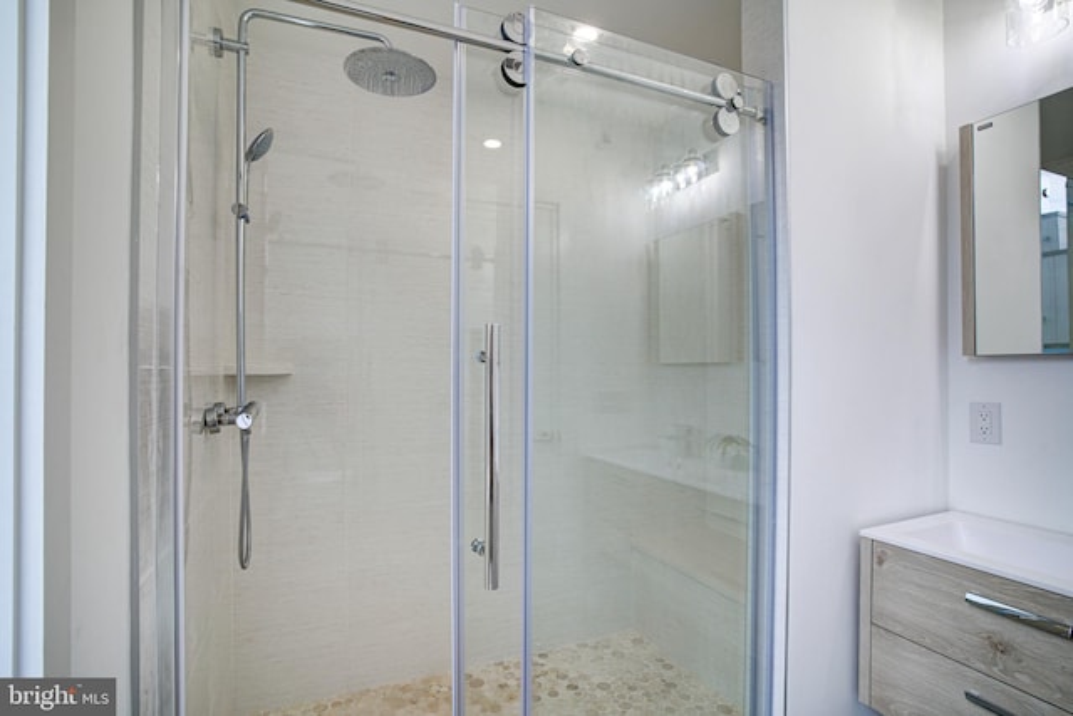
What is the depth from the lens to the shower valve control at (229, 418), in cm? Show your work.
Opposite edges: (201, 418), (258, 416)
True size parallel to the image plane ≈ 16.2 cm
Apparent size = √((258 - 201)² + (418 - 416)²) = 57 px
Focal length ≈ 500 px
Distance from the camera = focal length × true size / apparent size = 500 × 16.2 / 57 = 142.1 cm
